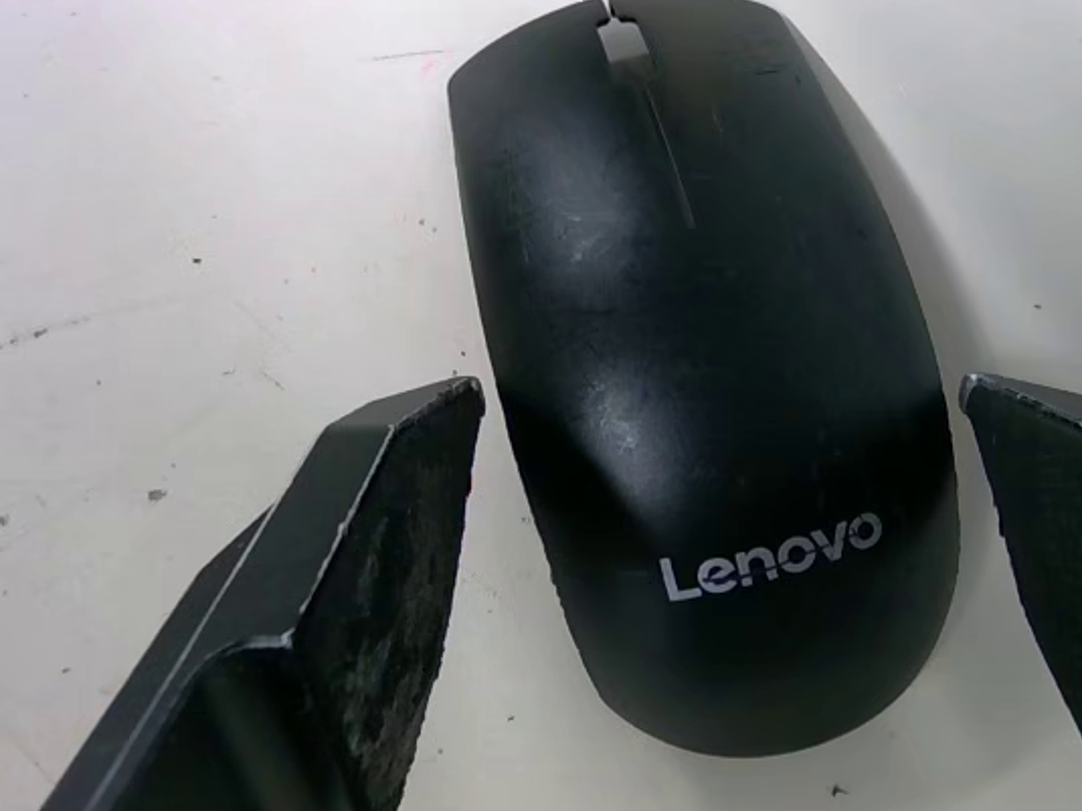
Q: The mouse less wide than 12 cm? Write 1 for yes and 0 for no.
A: 1
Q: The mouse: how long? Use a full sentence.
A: The real-world length of the mouse comes to approximately 10.7 cm.
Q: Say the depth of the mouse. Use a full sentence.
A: From the lens, the mouse is about 9.4 cm away.
